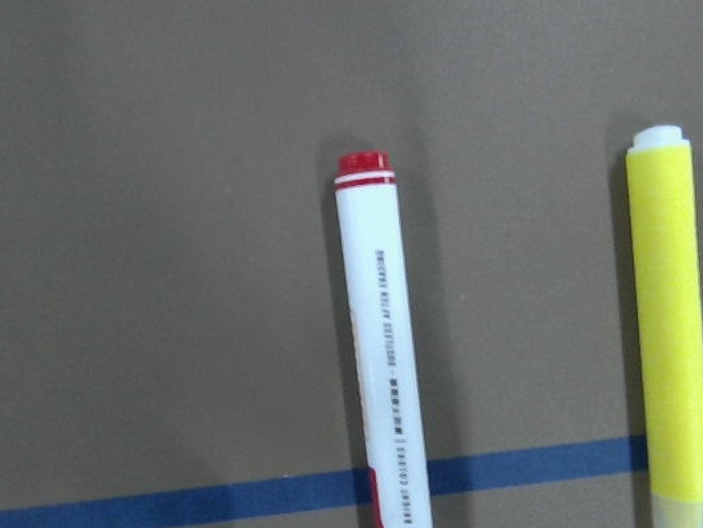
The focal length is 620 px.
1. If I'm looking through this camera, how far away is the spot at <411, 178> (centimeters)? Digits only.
16.9
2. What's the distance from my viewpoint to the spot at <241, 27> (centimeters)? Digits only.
16.6
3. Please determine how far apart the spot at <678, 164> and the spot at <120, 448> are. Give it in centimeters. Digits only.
16.4
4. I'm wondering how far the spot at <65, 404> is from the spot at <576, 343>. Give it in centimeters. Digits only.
14.0
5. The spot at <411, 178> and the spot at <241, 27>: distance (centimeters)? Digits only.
6.1
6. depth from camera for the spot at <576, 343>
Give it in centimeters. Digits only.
17.1
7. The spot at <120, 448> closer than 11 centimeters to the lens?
No.
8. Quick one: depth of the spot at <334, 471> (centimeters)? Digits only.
16.9
